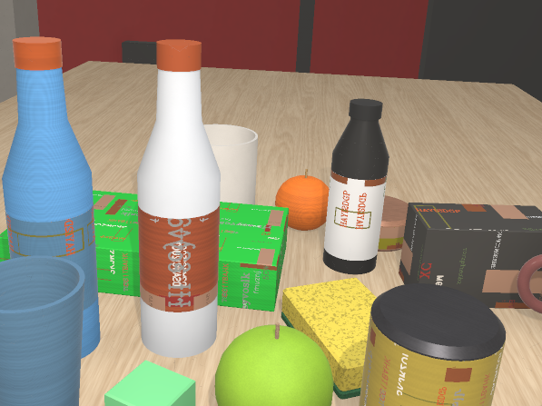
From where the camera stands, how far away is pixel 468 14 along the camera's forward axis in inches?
102.36

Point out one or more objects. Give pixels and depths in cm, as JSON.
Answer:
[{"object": "bottle", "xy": [50, 176], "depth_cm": 39.7}]

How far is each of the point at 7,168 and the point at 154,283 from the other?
0.13 m

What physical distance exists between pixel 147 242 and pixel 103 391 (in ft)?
0.35

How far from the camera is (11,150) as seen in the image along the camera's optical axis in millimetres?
403

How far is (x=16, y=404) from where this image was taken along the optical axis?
0.35 meters

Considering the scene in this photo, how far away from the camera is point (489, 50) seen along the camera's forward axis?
2.65m

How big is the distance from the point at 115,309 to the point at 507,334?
330 millimetres

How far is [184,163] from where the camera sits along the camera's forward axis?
1.354 ft

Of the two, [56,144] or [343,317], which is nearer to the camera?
[56,144]

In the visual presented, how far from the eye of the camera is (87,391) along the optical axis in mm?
424

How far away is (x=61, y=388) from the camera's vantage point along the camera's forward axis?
1.176 ft

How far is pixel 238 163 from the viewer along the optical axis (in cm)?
68.1

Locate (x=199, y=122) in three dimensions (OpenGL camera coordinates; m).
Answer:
(-0.050, 0.056, -0.420)

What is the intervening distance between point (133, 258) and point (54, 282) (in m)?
0.14

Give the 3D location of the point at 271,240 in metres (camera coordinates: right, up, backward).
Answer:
(0.000, -0.034, -0.558)
